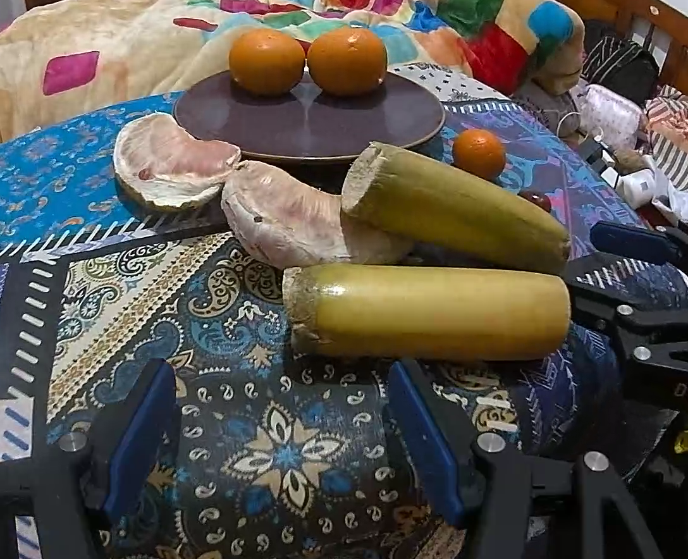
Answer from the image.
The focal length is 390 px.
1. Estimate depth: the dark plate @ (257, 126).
The dark plate @ (257, 126) sits about 10in away.
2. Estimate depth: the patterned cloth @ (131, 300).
The patterned cloth @ (131, 300) sits about 6in away.
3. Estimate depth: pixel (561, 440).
Pixel (561, 440) sits about 6in away.
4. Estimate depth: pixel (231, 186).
Pixel (231, 186) sits about 6in away.
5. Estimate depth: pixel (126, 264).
Pixel (126, 264) sits about 7in away.
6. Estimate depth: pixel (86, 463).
Pixel (86, 463) sits about 2in away.
